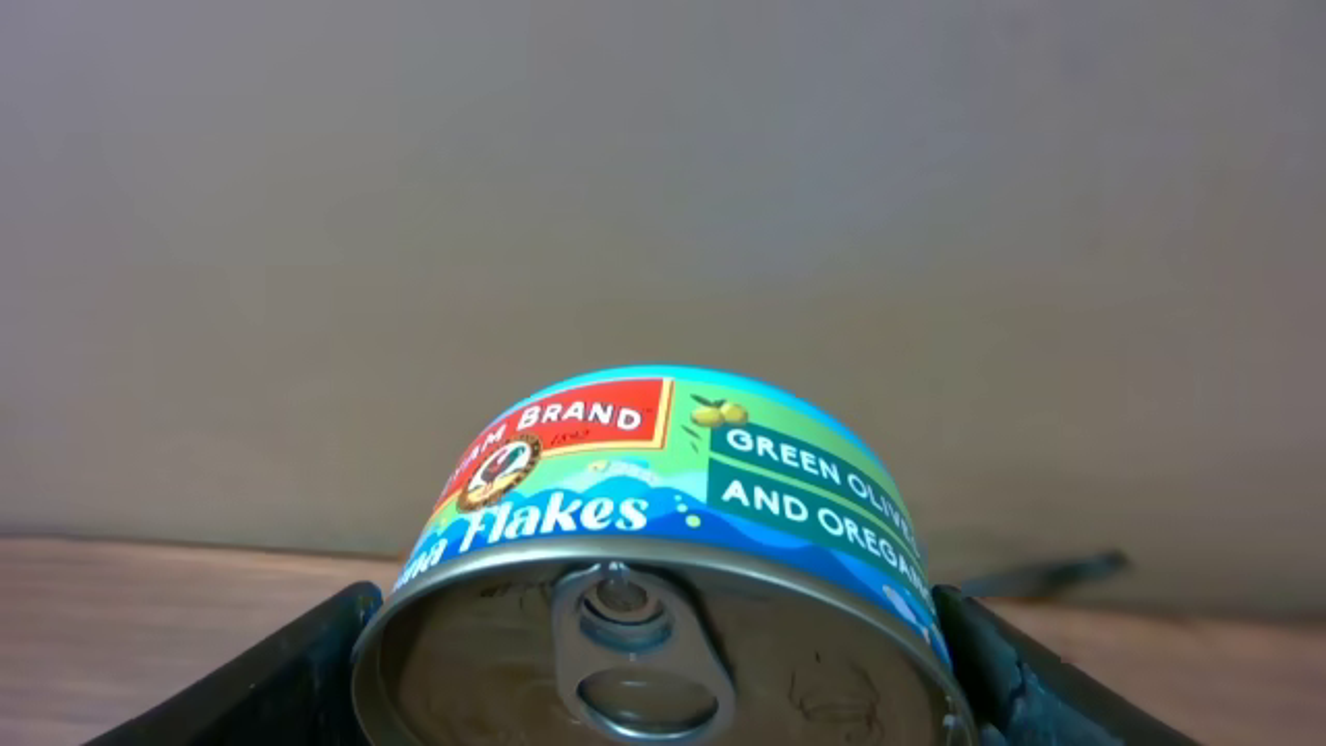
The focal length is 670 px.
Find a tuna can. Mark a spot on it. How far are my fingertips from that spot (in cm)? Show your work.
Where the fingertips would meet: pixel (655, 617), depth ≈ 9.5 cm
Tuna can: pixel (659, 591), depth ≈ 6.7 cm
Forward = object depth - fingertip depth = 6.7 - 9.5 = -2.8 cm
Right of the fingertips ≈ 0.1 cm
Down from the fingertips ≈ -1.3 cm
Straight-line distance = √(forward² + right² + down²) = √((-2.8)² + 0.1² + (-1.3)²) = 3.1 cm
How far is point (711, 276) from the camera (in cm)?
24.0
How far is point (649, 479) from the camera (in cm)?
7.1
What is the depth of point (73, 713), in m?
0.340
